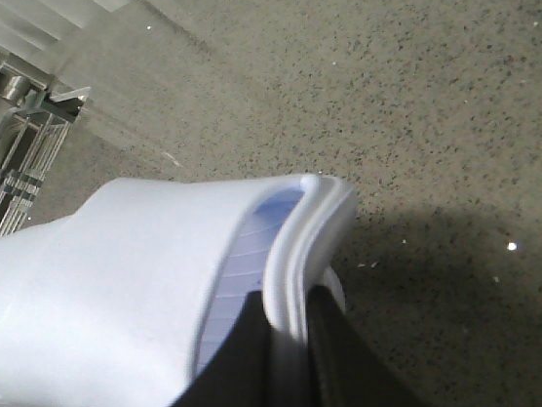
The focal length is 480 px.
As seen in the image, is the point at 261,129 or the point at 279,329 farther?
the point at 261,129

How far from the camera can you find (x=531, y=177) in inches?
8.48

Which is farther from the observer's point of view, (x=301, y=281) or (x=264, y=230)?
(x=264, y=230)

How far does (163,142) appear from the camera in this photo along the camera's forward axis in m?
0.51

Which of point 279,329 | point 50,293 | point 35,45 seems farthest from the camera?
point 35,45

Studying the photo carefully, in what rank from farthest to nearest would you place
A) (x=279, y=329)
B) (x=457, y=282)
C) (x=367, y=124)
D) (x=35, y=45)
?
1. (x=35, y=45)
2. (x=367, y=124)
3. (x=457, y=282)
4. (x=279, y=329)

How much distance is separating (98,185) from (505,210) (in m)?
0.48

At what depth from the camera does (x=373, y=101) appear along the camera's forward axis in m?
0.31

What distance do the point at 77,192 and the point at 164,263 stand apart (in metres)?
0.52

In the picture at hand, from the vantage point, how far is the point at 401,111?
0.29 metres

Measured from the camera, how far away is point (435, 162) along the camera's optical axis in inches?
10.06

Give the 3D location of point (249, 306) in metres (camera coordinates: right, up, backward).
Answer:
(-0.005, -0.022, -0.104)

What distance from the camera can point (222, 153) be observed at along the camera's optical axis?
41.5cm

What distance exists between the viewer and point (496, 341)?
0.644 feet

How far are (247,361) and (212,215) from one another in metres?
0.07

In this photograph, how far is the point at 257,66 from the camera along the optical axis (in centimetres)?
43.9

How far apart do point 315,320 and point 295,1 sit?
0.40m

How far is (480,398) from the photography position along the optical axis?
192 millimetres

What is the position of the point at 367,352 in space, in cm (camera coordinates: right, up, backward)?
(1.7, -2.6, -8.4)

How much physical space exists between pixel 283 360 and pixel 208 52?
48.6 cm

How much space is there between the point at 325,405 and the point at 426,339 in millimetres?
163

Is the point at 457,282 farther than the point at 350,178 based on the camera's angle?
No

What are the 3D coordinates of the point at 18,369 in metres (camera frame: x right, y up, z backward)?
(-0.085, -0.055, -0.165)
